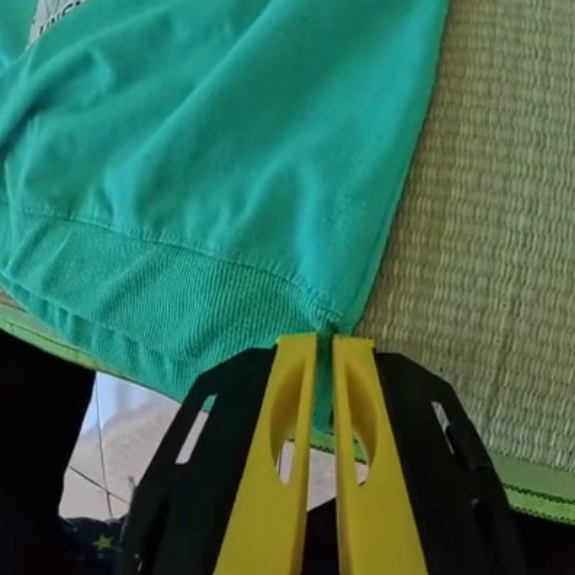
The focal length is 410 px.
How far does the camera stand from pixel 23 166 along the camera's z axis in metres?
0.303

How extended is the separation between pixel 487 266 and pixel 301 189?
0.338 feet

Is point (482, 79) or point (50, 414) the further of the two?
point (50, 414)

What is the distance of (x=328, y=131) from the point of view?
21.1 cm

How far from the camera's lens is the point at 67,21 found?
291 millimetres

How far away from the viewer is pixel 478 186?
19.0cm

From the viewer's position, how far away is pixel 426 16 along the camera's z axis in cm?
19.1

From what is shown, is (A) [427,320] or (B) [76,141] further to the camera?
(B) [76,141]

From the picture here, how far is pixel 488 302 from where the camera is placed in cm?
18.7

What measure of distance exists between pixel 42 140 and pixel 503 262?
342 millimetres

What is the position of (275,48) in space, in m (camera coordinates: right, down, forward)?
(-0.009, -0.137, 0.215)

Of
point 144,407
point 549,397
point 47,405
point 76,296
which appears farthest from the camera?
point 144,407

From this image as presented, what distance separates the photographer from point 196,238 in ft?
0.774

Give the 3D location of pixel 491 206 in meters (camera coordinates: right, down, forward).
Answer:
(0.101, -0.043, 0.188)

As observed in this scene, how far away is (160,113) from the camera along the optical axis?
0.257 m

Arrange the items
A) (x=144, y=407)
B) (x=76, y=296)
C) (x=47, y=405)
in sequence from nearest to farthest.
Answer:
(x=76, y=296)
(x=47, y=405)
(x=144, y=407)

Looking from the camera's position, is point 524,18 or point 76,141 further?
point 76,141

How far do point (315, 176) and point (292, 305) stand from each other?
0.224 ft

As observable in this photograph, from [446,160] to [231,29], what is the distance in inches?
6.35

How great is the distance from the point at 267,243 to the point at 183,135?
0.287ft

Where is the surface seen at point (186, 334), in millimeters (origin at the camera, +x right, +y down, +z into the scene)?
(-59, 26, 232)

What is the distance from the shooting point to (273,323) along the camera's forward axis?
212 mm

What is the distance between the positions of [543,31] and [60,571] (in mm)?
607
